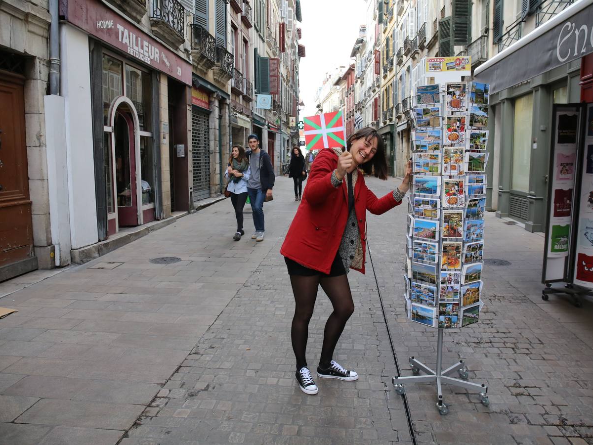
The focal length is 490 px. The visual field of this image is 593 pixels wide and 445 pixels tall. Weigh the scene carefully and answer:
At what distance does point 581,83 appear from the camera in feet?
27.6

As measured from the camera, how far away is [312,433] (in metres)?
2.89

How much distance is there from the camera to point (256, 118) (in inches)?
1024

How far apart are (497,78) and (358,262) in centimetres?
419

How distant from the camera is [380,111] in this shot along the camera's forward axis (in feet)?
136

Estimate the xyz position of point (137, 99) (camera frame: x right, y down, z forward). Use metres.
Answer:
(-3.39, -2.62, 10.47)

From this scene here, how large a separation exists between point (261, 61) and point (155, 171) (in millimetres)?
14864

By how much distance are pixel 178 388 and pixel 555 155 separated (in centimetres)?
463

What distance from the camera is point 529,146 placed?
38.6 feet

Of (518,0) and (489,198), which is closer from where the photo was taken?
(518,0)

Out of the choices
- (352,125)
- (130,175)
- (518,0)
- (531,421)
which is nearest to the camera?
(531,421)

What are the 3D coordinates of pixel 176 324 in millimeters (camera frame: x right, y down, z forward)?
(-1160, 988, 4753)

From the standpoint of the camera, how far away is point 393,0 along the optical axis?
112ft

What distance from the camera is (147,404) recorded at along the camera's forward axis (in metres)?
3.24

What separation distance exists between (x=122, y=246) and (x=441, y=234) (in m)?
6.93

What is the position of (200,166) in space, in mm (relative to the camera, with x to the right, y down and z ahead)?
(-3090, -1805, 15787)

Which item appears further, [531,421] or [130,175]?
[130,175]

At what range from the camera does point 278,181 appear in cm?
3042

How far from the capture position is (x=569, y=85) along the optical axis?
30.1 ft

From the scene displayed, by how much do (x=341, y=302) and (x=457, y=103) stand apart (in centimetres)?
148

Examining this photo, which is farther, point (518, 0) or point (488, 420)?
point (518, 0)

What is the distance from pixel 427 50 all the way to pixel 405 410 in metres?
23.2

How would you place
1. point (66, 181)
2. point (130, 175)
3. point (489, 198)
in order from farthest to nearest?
1. point (489, 198)
2. point (130, 175)
3. point (66, 181)
